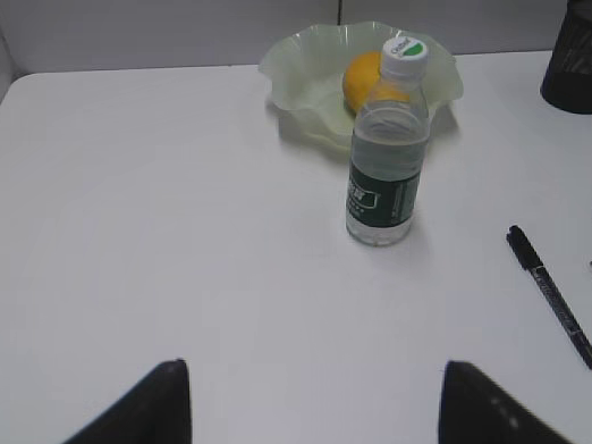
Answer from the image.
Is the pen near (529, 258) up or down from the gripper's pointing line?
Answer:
Down
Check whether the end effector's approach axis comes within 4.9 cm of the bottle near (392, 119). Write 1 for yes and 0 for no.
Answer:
0
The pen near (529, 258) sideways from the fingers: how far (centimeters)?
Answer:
Right 18.5 cm
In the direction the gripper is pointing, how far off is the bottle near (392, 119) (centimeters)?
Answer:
29.7 cm
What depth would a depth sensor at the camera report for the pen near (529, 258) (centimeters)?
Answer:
46.5 cm
